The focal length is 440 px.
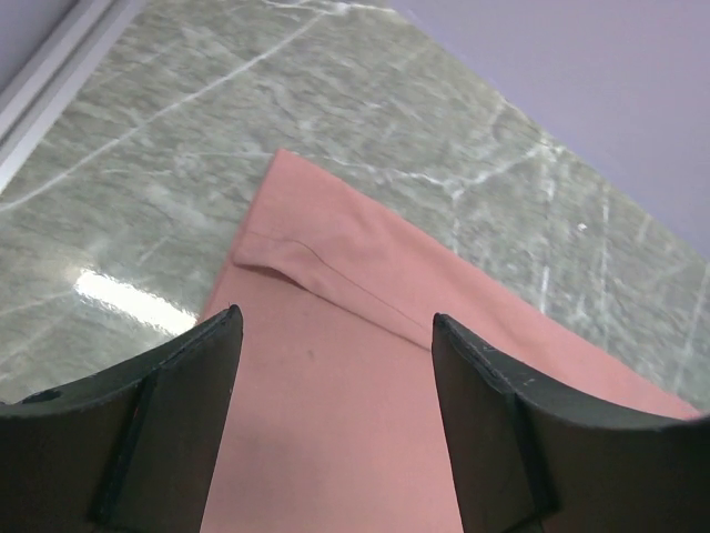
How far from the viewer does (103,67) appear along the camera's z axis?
12.51 inches

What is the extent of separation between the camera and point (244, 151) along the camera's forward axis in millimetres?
354

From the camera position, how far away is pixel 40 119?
0.294 metres

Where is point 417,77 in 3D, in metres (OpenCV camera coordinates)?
(0.067, -0.201, 0.452)

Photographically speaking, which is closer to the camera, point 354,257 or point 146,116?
point 146,116

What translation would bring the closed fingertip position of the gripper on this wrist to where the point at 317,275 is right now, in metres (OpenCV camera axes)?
(-0.024, -0.012, 0.212)

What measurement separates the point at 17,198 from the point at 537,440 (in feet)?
1.102

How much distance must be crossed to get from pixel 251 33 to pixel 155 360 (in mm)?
362

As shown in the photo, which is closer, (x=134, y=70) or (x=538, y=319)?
(x=134, y=70)

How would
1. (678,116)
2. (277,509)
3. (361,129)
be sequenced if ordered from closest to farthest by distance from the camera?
(277,509) < (361,129) < (678,116)

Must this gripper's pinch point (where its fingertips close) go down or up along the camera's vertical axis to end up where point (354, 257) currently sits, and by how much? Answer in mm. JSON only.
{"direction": "up", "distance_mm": 28}

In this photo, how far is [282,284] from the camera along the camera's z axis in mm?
348

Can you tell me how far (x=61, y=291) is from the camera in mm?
282

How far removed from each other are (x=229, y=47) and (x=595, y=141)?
42.8 cm

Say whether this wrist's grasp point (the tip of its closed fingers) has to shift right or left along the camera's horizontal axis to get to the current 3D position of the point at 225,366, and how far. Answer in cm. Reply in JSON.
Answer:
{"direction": "left", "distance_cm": 3.3}

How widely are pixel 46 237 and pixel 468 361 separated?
0.296 m

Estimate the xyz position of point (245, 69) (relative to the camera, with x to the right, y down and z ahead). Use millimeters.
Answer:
(-92, -170, 368)

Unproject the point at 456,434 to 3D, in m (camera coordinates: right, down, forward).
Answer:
(0.027, 0.044, 0.114)

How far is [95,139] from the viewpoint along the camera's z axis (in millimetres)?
307

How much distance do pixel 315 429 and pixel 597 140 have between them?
463 mm

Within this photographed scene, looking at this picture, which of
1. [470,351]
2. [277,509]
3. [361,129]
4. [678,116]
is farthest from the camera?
[678,116]

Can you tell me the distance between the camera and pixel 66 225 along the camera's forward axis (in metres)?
0.290

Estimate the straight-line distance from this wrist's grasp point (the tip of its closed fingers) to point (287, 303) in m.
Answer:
0.204

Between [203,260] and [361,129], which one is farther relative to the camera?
[361,129]

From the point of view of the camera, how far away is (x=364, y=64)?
0.424 meters

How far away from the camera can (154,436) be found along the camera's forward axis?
86 mm

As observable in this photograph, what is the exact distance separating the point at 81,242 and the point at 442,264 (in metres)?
0.298
